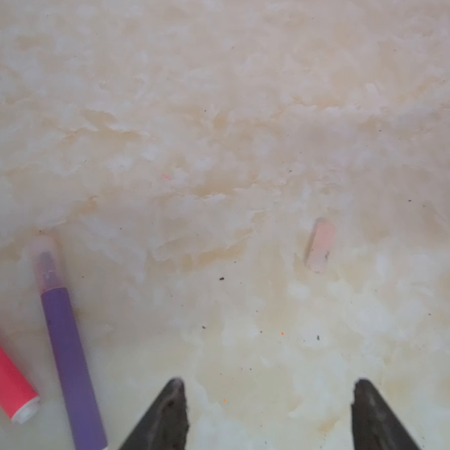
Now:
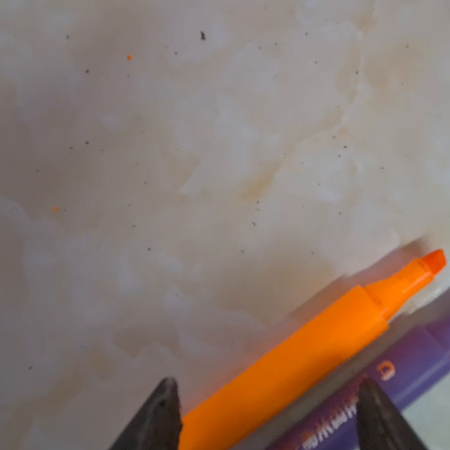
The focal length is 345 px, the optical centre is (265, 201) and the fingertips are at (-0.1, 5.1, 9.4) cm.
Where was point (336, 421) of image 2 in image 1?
out of view
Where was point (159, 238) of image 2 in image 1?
[272, 437]
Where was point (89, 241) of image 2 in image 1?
[235, 425]
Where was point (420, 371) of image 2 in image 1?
out of view
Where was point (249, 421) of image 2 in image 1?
out of view
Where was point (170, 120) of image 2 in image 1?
[293, 374]
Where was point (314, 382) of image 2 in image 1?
out of view
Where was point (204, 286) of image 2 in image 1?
out of view
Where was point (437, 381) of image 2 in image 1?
out of view
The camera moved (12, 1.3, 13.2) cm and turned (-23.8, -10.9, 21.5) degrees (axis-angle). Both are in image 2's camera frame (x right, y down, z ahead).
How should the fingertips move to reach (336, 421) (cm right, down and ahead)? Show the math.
In image 1: out of view, so can't triangulate
Depth: about 10.4 cm
Right of the camera: about 2.1 cm
Down from the camera: about 6.2 cm
From the fingertips = (right, down, depth) - fingertips = (2.1, 6.2, 10.4) - (-0.1, 5.1, 9.4) = (2.2, 1.1, 1.0) cm
Would closing now pinch that exact spot? maybe
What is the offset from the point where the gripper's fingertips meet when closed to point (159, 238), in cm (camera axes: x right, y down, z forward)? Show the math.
In image 1: (272, 437)
Lens distortion: small
Corrected for the turn = (272, 437) rotated by (23.8, 10.9, -21.5) degrees = (383, 246)
Shift in x = 383 - 159 = 224 px
Pixels from centre = 383 - 265 = 118 px
Depth = (focal length * move right - pixels from centre * move ahead) / shift = (345 * 12 - 118 * 13.2) / 224 = (4140 - 1557.6) / 224 = 2582.4 / 224 = 11.5 cm
Right of the camera = (x - centre x) * depth / focal length = (159 - 265) * 11.5 / 345 = -3.5 cm
Down from the camera = (y - centre y) * depth / focal length = (238 - 201) * 11.5 / 345 = 1.2 cm
From the fingertips = (right, down, depth) - fingertips = (-3.5, 1.2, 11.5) - (-0.1, 5.1, 9.4) = (-3.4, -3.9, 2.1) cm
Would closing now pinch that exact spot? no
